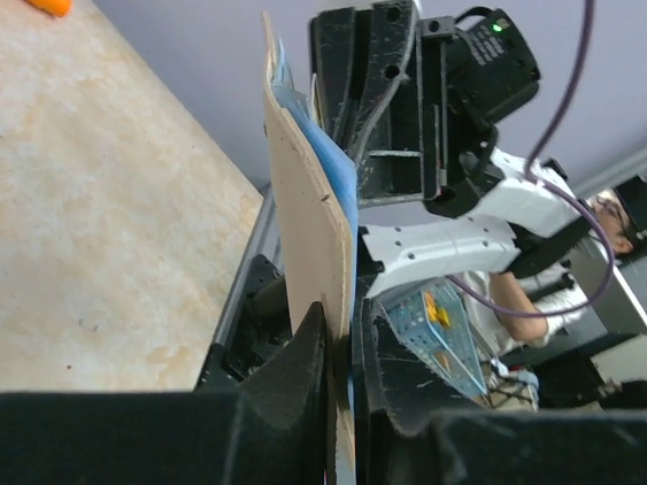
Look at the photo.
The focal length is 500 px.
> Determine whether pixel x=146, y=187 is positioned at a distance of less than 70 centimetres from the camera. (Y/N)
Y.
> How far back from the lens is pixel x=591, y=260? I need it in cm.
It's about 97.4 centimetres away.
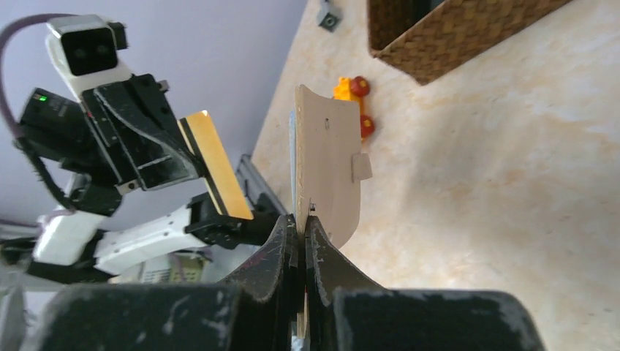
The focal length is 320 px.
> Determine whether pixel x=20, y=50 is positioned at a distance of less than 140 centimetres from the camera. (Y/N)
Y.
> How far back from the lens is pixel x=266, y=88? I need it in cm.
It's about 78.9 centimetres away.
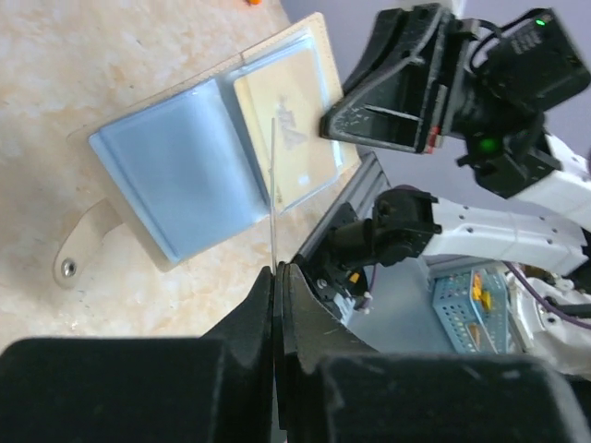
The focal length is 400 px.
> Determine whether pixel x=311, y=105 is positioned at a distance of less than 40 centimetres from the camera. (Y/N)
Y.
> How far back from the lens is pixel x=142, y=140? I need it in cm.
It's about 20.4 centimetres away.
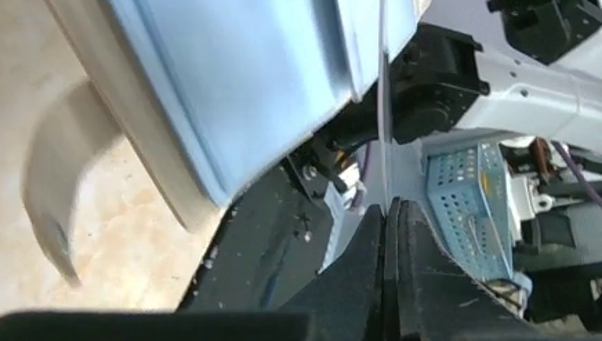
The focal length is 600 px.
> Determine whether pixel x=294, y=202 is positioned at a distance of less than 120 centimetres from the camera. (Y/N)
Y.
> How far back from the lens is pixel x=134, y=205? I need it in cm.
It's about 32.8 centimetres away.
